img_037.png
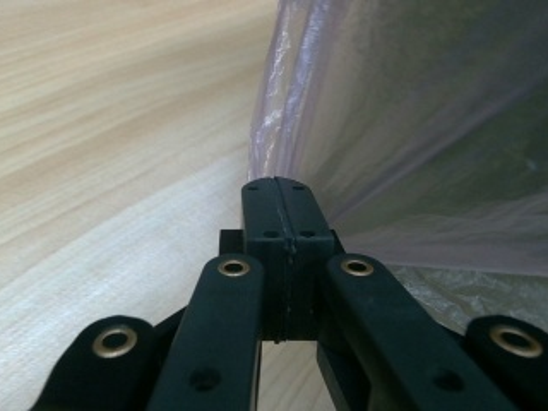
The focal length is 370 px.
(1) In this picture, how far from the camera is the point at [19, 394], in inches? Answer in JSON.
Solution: {"estimate_in": 4.7}
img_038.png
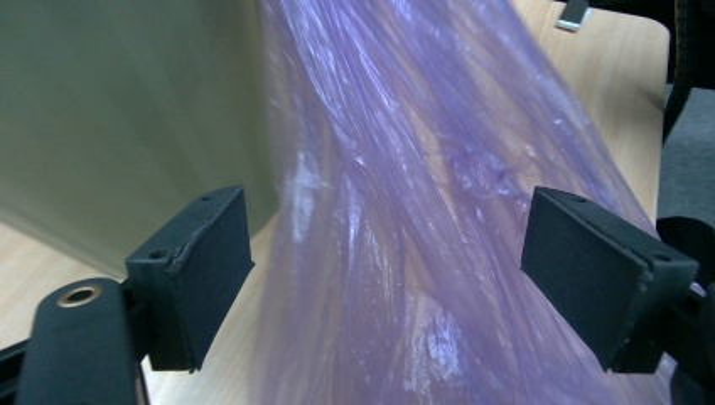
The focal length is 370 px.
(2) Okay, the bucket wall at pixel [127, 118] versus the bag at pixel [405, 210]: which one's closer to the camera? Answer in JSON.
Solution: {"estimate": "bucket wall"}
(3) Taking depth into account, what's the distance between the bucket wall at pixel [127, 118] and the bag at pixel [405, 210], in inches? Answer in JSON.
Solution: {"estimate_in": 6.2}
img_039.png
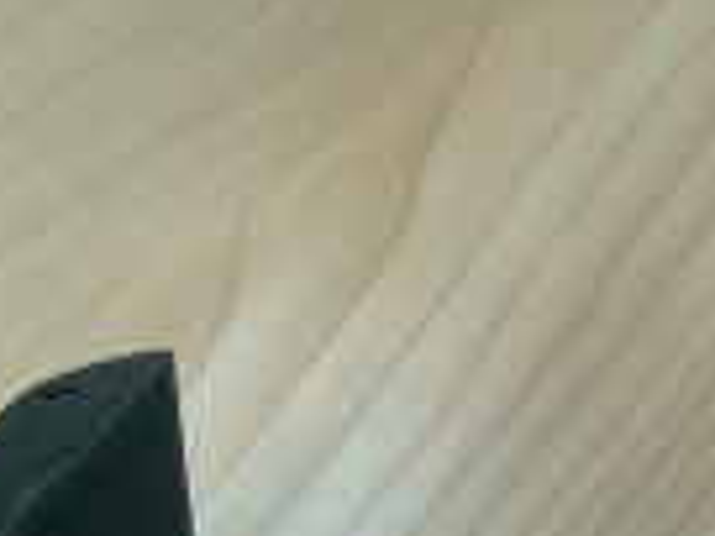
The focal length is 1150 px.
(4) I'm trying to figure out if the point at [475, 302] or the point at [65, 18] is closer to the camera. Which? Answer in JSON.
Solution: {"estimate": "point at [475, 302]"}
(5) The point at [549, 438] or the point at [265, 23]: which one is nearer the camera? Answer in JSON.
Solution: {"estimate": "point at [549, 438]"}
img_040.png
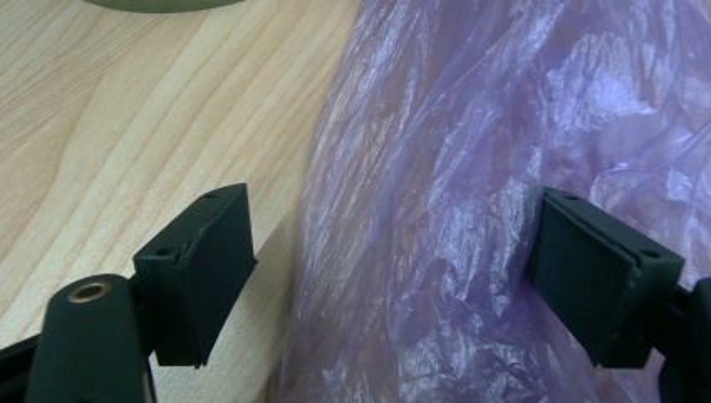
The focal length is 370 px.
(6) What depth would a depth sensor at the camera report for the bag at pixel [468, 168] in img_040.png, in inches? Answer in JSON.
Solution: {"estimate_in": 3.9}
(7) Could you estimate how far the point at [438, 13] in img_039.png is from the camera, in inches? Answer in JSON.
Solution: {"estimate_in": 8.1}
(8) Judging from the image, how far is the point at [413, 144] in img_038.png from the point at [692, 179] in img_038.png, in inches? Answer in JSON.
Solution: {"estimate_in": 43.2}
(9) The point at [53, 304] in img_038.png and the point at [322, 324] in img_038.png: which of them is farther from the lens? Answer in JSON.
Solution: {"estimate": "point at [322, 324] in img_038.png"}
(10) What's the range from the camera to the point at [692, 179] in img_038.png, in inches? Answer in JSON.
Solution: {"estimate_in": 38.0}
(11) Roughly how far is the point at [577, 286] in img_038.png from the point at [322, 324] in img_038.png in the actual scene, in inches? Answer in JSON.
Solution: {"estimate_in": 5.9}
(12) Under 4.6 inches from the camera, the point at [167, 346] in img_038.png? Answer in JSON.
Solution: {"estimate": true}
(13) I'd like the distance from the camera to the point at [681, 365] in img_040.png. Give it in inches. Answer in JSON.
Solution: {"estimate_in": 2.3}
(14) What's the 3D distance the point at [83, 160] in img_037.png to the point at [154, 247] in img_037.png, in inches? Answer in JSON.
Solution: {"estimate_in": 2.3}
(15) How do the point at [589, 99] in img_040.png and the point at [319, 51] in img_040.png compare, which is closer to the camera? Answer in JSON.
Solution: {"estimate": "point at [589, 99] in img_040.png"}
